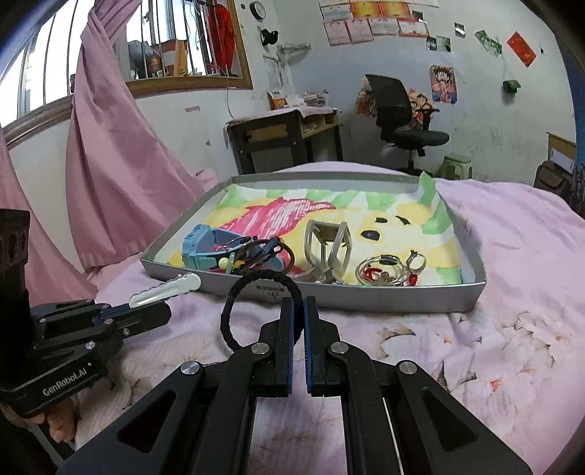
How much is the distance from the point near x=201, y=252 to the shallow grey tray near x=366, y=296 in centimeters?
approximately 16.4 centimeters
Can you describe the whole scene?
A tray lined in pink, yellow and green sits on a table draped with a pale pink cloth, holding blue, silvery and reddish looped items. A black camera is at the left, and dark equipment with a black ring rises in front of the tray. Behind the table are a dark office chair, pink curtains by a window, and a pale wall with papers and small decorations on it.
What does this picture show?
A shallow grey-rimmed tray with a colourful lining holds several looped, bracelet-like items on a table covered with a pale pink cloth, with a black camera and other dark equipment in the foreground.
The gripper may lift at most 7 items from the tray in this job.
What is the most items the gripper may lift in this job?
7 items
